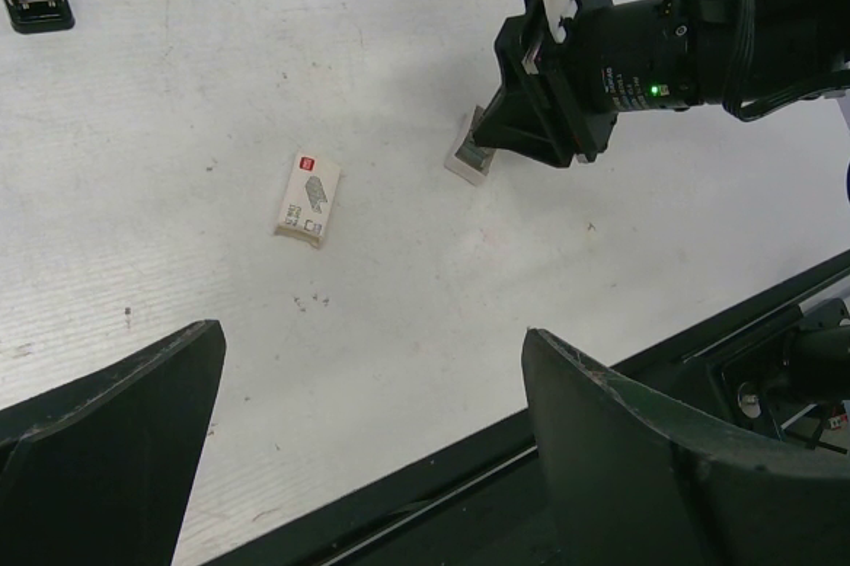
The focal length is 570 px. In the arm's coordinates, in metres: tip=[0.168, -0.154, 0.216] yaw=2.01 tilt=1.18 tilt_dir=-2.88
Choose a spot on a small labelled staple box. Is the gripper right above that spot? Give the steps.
Small labelled staple box: at (307, 201)
Going straight down, the gripper lands at: (244, 384)
Gap right in the image ≈ 0.027 m
Gap up in the image ≈ 0.110 m
Image right, in the arm's axes = (cos(yaw), sin(yaw)) = (cos(2.01), sin(2.01)) = (-0.425, 0.905)
Image up, in the arm's axes = (-sin(yaw), cos(yaw)) = (-0.905, -0.425)
Move = gap right * image right + gap up * image up = 0.027 * (-0.425, 0.905) + 0.110 * (-0.905, -0.425) = (-0.111, -0.022) m
Goal = tip + move = (0.168, -0.154) + (-0.111, -0.022) = (0.057, -0.176) m
Length of the move = sqrt((-0.111)^2 + (-0.022)^2) = 0.113 m
Lined up (within 0.02 m)? 0.113 >= 0.02, so no
